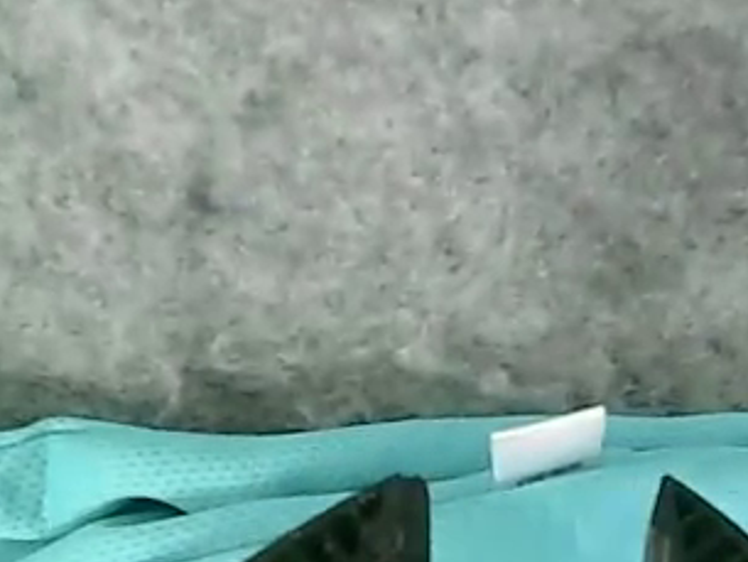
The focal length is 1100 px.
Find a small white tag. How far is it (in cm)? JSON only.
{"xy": [545, 447], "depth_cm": 15.3}
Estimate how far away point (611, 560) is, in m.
0.154
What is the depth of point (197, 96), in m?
0.135
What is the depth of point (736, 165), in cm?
13.9
